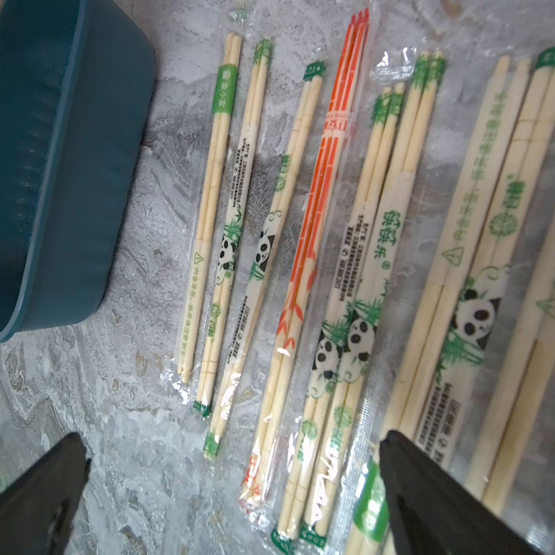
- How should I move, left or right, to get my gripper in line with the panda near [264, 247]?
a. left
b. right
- b. right
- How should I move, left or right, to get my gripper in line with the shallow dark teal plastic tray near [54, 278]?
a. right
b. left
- b. left
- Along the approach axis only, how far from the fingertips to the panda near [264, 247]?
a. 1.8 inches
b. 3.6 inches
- b. 3.6 inches
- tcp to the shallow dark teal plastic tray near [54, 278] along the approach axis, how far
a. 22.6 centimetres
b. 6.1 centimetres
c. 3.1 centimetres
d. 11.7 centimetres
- d. 11.7 centimetres
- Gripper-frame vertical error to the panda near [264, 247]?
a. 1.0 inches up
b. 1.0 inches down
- a. 1.0 inches up
